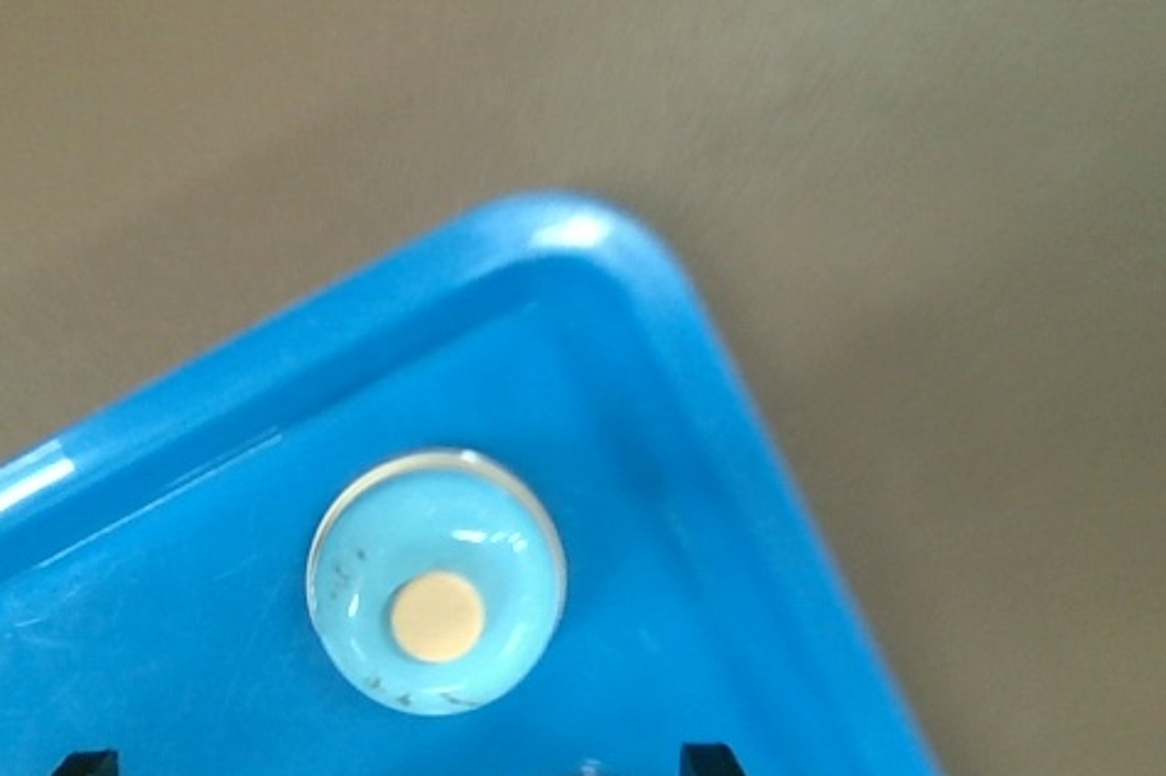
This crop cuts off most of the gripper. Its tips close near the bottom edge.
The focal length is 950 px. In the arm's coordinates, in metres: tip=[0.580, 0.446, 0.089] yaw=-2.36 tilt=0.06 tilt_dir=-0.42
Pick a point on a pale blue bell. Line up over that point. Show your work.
Pale blue bell: pixel (433, 612)
Spot straight below the gripper: (418, 674)
Error right in the image ≈ 0.003 m
Error up in the image ≈ 0.014 m
Image right, in the arm's axes = (cos(yaw), sin(yaw)) = (cos(-2.36), sin(-2.36)) = (-0.710, -0.704)
Image up, in the arm's axes = (-sin(yaw), cos(yaw)) = (0.704, -0.710)
Move = error right × image right + error up × image up = 0.003 × (-0.710, -0.704) + 0.014 × (0.704, -0.710) = (0.008, -0.012) m
Target = tip + move = (0.580, 0.446) + (0.008, -0.012) = (0.588, 0.434) m
Distance to move = √(0.008² + (-0.012)²) = 0.014 m
Lined up before the move (within 0.02 m)? 0.014 < 0.02, so yes
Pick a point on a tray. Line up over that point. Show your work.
Tray: pixel (40, 639)
Spot straight below the gripper: (418, 674)
Error right in the image ≈ -0.103 m
Error up in the image ≈ -0.001 m
Image right, in the arm's axes = (cos(yaw), sin(yaw)) = (cos(-2.36), sin(-2.36)) = (-0.710, -0.704)
Image up, in the arm's axes = (-sin(yaw), cos(yaw)) = (0.704, -0.710)
Move = error right × image right + error up × image up = -0.103 × (-0.710, -0.704) + (-0.001) × (0.704, -0.710) = (0.072, 0.073) m
Target = tip + move = (0.580, 0.446) + (0.072, 0.073) = (0.652, 0.519) m
Distance to move = √(0.072² + 0.073²) = 0.103 m
Lined up before the move (within 0.02 m)? 0.103 ≥ 0.02, so no
